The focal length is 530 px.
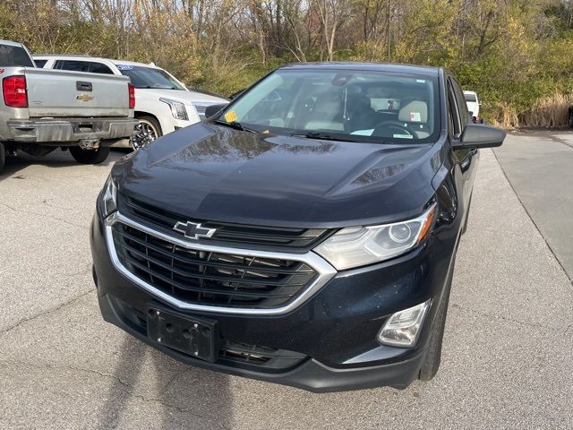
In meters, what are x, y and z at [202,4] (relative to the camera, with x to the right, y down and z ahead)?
(-3.60, -9.07, 22.72)

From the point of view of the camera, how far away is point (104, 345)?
3.08 metres

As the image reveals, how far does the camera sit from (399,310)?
86.5 inches

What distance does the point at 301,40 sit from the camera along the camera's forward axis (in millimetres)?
33656

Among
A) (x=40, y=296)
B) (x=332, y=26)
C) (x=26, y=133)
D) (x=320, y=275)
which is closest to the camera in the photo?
(x=320, y=275)

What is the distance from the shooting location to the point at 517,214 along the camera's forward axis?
22.6 ft

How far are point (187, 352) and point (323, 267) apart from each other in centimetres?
73

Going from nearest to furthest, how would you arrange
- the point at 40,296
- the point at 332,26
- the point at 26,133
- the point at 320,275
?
the point at 320,275 < the point at 40,296 < the point at 26,133 < the point at 332,26

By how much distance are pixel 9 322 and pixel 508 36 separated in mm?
28705

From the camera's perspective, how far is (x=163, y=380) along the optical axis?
9.12ft

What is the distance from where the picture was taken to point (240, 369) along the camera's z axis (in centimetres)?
229

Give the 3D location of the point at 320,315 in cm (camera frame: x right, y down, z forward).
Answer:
(14, 41, 213)

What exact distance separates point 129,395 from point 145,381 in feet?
0.45

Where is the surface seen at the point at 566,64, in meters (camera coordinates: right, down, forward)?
(14.01, -7.56, 26.47)

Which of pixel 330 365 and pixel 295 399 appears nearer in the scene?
pixel 330 365

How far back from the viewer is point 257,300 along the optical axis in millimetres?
2199

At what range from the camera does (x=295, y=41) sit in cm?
3325

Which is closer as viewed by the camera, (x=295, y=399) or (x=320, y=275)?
(x=320, y=275)

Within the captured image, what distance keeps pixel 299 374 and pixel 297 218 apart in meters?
0.66

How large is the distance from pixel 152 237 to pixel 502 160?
11517 mm

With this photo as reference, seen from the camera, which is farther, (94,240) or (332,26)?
(332,26)

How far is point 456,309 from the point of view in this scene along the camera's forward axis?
3.82m

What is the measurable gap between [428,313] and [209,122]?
87.9 inches
